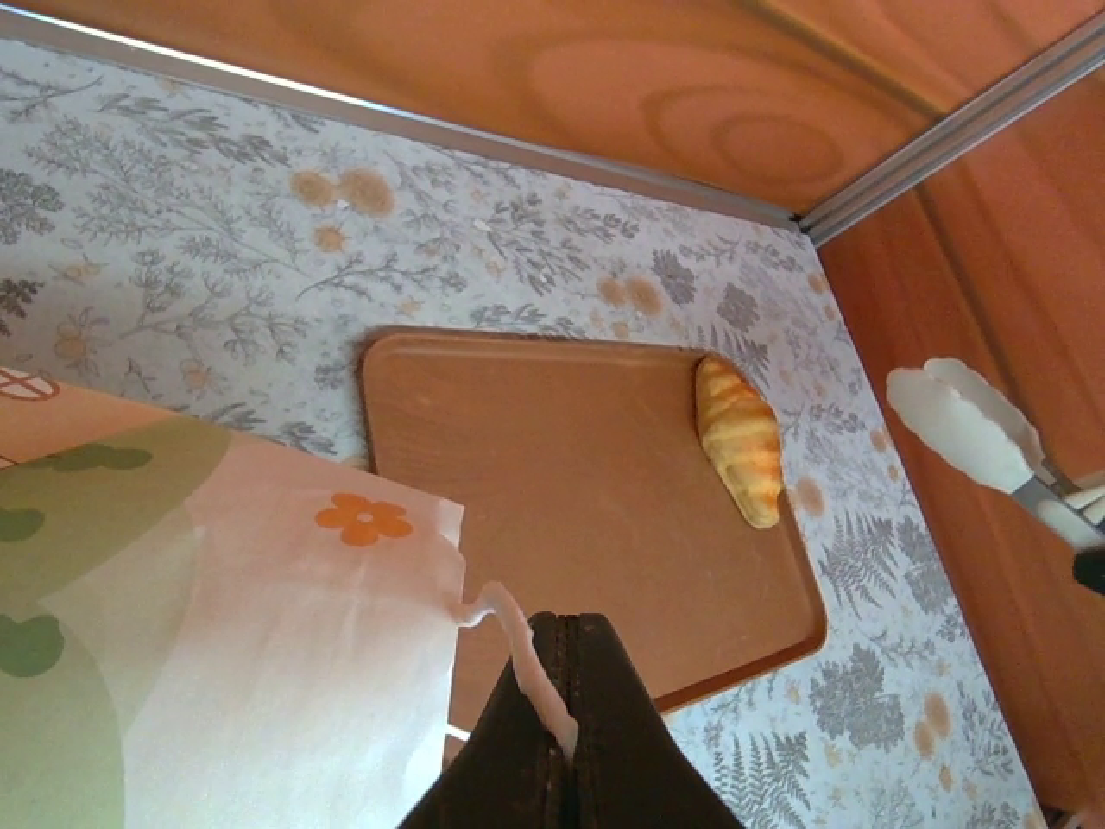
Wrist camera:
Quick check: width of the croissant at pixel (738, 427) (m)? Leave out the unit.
0.063

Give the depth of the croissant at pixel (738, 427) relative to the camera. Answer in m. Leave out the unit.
0.555

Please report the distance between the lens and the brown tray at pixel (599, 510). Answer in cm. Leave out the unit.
48.6

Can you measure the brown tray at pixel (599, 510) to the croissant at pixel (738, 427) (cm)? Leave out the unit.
14.9

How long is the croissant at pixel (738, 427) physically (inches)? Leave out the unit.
5.7

